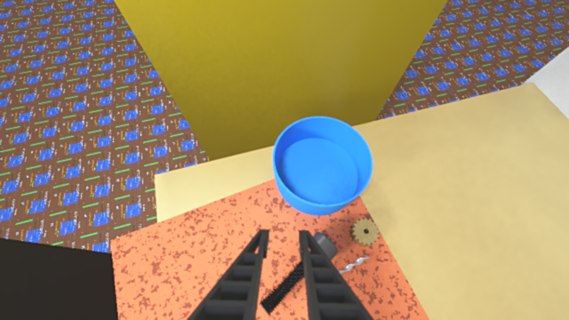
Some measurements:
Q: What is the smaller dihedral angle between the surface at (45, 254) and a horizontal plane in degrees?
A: 90
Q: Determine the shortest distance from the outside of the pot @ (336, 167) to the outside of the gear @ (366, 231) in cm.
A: 2.4
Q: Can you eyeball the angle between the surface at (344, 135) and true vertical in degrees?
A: 2
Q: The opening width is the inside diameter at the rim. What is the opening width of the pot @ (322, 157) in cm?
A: 13.3
